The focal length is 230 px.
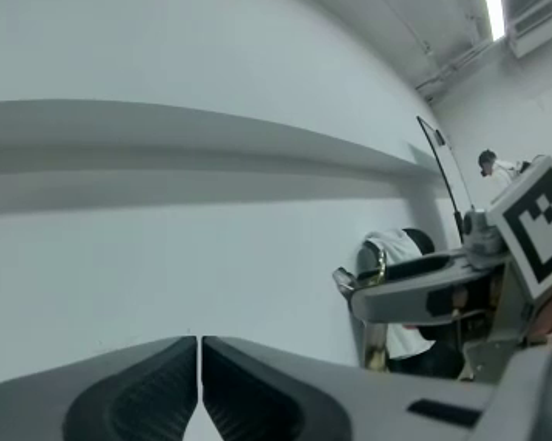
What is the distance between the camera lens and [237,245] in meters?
0.587

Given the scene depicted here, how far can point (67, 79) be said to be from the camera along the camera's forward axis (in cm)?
25.3

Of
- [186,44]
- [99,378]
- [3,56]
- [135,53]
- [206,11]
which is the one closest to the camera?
[99,378]

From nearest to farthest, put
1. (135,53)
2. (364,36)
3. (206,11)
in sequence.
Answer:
(135,53) < (206,11) < (364,36)

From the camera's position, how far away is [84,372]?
0.166 feet

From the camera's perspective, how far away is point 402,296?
174 millimetres

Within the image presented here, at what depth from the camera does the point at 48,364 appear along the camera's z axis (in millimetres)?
243

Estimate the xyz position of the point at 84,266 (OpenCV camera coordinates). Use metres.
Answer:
(-0.353, 0.094, 0.335)

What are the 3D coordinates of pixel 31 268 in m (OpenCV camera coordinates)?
(-0.429, 0.094, 0.264)

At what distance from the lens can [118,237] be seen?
15.54 inches

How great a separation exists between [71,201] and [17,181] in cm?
12.8

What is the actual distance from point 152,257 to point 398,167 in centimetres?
140.7

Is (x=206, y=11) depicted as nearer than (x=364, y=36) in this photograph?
Yes

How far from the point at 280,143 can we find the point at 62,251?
62.9 cm

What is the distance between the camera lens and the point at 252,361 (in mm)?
83

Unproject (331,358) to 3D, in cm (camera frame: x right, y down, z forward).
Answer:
(20.0, 43.6, 72.5)

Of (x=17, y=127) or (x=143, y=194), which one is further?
(x=143, y=194)

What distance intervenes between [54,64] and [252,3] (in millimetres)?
943

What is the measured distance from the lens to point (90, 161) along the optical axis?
15.21 inches

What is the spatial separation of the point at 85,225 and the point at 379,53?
321.7 cm

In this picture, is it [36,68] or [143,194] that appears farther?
[143,194]

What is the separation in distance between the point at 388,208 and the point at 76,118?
1404mm

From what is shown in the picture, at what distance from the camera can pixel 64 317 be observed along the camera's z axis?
287 millimetres
